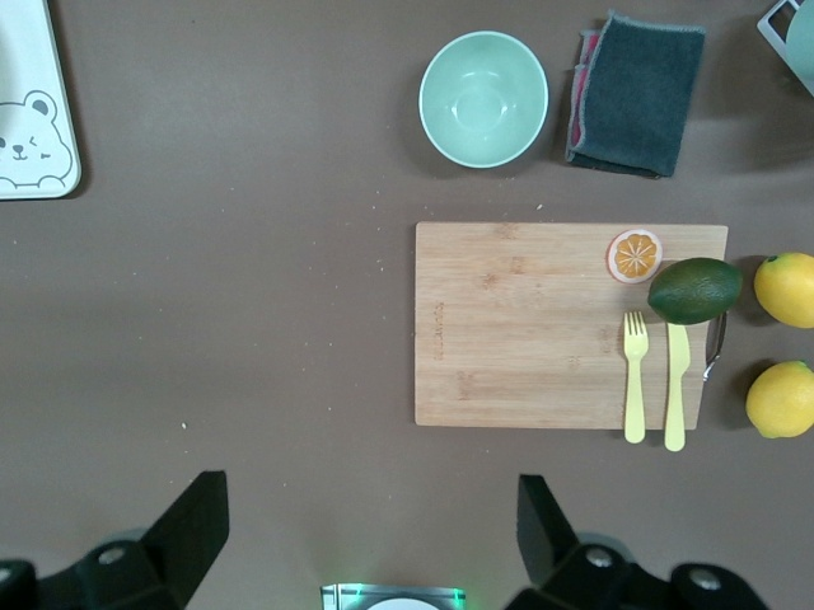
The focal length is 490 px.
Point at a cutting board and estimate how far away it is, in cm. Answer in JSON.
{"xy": [522, 305], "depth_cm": 54.3}
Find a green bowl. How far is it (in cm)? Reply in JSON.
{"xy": [485, 89], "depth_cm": 49.0}
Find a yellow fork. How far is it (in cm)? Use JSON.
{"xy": [637, 343], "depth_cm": 53.6}
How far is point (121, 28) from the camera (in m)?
0.51
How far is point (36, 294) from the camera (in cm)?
58.2
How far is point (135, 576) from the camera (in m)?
0.10
